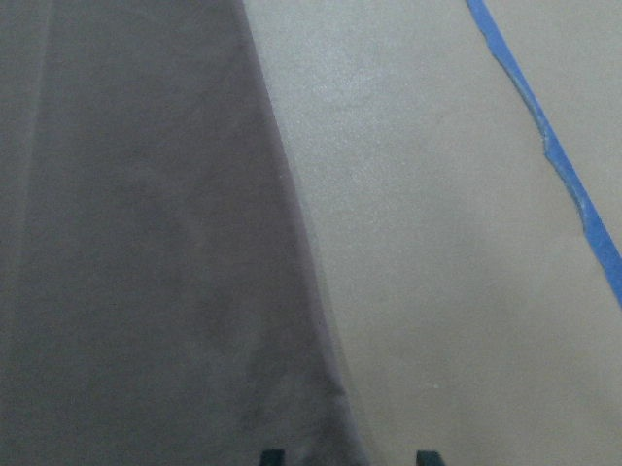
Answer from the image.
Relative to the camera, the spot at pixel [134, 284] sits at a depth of 0.196 m.
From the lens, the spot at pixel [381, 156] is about 0.217 m away.
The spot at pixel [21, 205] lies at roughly 0.214 m from the camera.
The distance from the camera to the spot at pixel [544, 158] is 0.212 m.
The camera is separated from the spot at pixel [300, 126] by 0.226 m.
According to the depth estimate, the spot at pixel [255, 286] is 0.194 m from the camera.
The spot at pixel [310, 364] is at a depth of 0.180 m.
